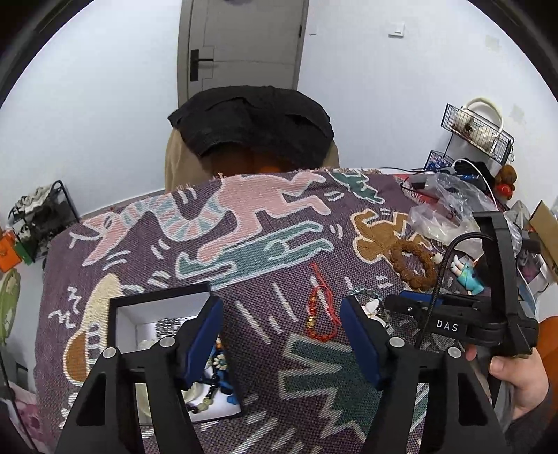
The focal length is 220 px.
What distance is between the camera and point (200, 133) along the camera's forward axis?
17.14 inches

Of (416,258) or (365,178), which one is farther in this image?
(365,178)

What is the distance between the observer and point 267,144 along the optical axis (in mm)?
555

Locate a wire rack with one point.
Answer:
[478,129]

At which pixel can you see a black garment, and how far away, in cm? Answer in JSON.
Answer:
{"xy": [251, 132], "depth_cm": 52.1}

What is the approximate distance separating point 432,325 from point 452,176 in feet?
1.328

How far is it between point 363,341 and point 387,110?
1.103 m

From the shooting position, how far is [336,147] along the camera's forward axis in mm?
630

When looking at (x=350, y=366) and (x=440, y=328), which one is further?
(x=350, y=366)

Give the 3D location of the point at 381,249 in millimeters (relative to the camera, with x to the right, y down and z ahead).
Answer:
(160, 10, 314)

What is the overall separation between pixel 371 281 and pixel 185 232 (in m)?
0.274

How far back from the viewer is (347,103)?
3.306ft

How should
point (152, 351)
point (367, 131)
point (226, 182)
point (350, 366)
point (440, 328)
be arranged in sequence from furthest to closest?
point (367, 131), point (226, 182), point (350, 366), point (440, 328), point (152, 351)

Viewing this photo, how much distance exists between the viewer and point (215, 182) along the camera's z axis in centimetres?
34.4

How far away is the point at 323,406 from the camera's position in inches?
6.18

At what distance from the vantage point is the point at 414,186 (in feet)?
1.610

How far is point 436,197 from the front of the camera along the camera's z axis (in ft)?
1.190

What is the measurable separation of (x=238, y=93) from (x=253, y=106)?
0.216ft

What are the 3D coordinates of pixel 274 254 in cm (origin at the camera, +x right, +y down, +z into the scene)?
(-0.8, 1.5, 28.5)
